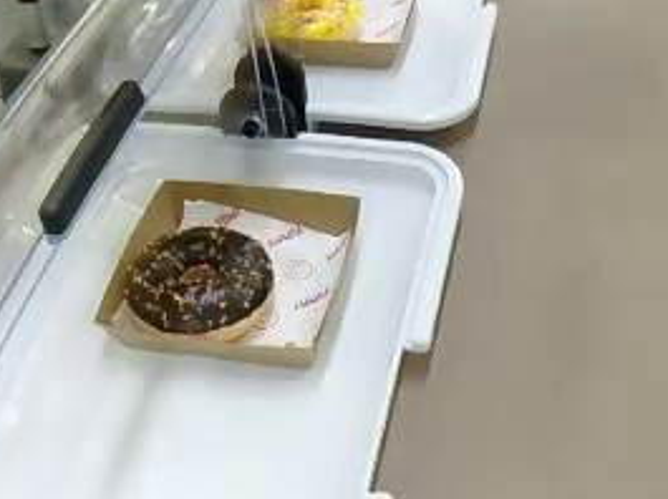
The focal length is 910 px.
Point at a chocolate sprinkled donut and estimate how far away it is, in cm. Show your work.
Location: (200, 281)
Opposite edges: (130, 276), (271, 285)
Size in pixels = √((271 − 130)² + (285 − 276)²) = 141 px
Actual size ≈ 8.9 cm
Depth = focal length × actual size ÷ size in pixels = 910 × 8.9 ÷ 141 = 57.4 cm
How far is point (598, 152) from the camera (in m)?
0.68
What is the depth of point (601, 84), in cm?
74.3
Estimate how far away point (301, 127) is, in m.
0.65
